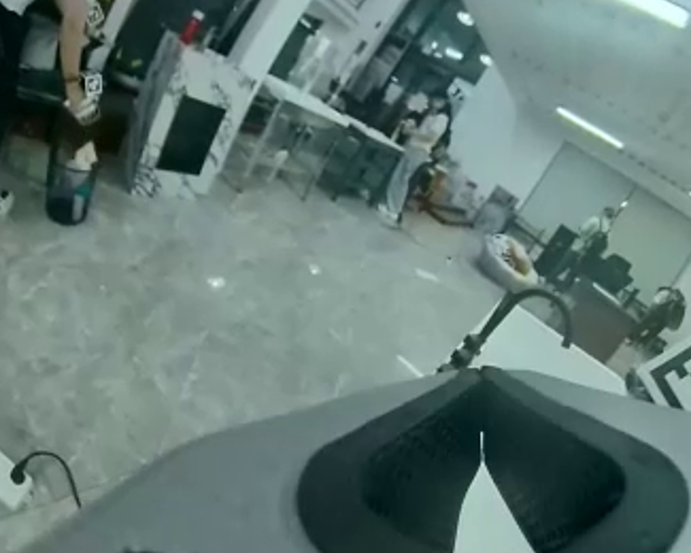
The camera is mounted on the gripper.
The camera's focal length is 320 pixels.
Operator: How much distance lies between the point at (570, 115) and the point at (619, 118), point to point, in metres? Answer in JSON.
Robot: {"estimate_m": 0.764}
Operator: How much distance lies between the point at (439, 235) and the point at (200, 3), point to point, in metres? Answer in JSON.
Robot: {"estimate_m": 3.472}
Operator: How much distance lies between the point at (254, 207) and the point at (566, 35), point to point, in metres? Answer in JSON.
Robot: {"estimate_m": 3.566}
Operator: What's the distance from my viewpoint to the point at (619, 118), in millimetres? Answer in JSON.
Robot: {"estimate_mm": 2994}
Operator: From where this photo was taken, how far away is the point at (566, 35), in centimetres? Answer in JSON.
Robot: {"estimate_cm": 224.9}
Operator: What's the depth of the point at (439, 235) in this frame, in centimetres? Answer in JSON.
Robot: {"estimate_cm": 406.6}
